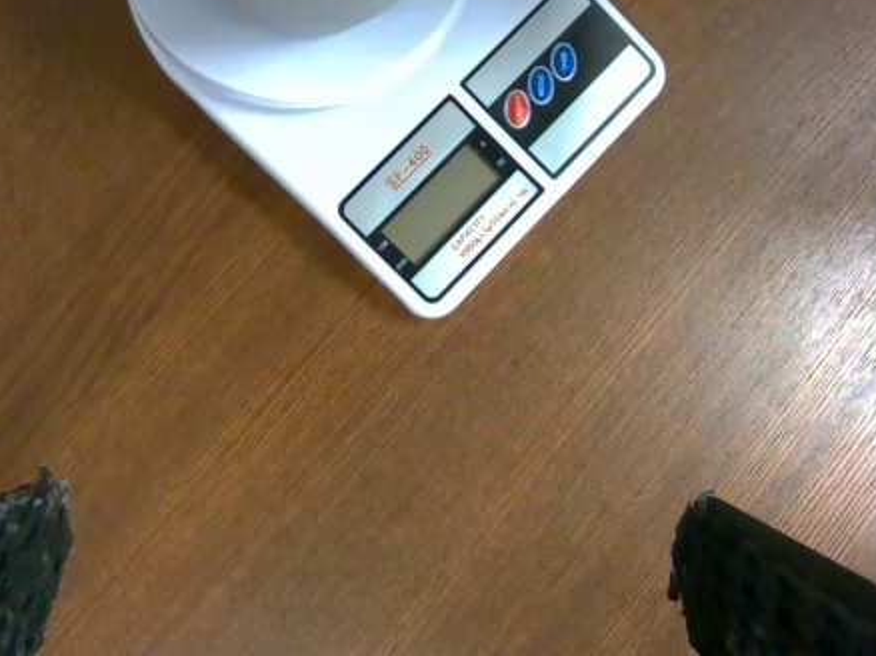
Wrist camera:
alignment offset from the gripper axis to the scale at (x=429, y=119) = right: 1.9 cm, up: 2.1 cm
the scale at (x=429, y=119) ahead of fingertips along the gripper's axis = 20.0 cm
